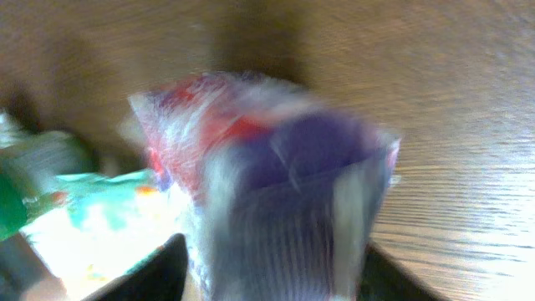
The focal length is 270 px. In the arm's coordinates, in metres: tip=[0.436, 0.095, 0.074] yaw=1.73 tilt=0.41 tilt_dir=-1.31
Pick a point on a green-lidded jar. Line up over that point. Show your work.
Green-lidded jar: at (51, 155)
Going straight down, the gripper lands at: (320, 152)
Error right in the image ≈ -0.217 m
Error up in the image ≈ -0.033 m
Image right, in the arm's axes = (cos(yaw), sin(yaw)) = (cos(1.73), sin(1.73)) = (-0.159, 0.987)
Image up, in the arm's axes = (-sin(yaw), cos(yaw)) = (-0.987, -0.159)
Move = error right × image right + error up × image up = -0.217 × (-0.159, 0.987) + (-0.033) × (-0.987, -0.159) = (0.067, -0.209) m
New position = tip + move = (0.436, 0.095) + (0.067, -0.209) = (0.503, -0.114) m
Distance to move = √(0.067² + (-0.209)²) = 0.219 m
Lined up to begin with (within 0.02 m)? 0.219 ≥ 0.02, so no
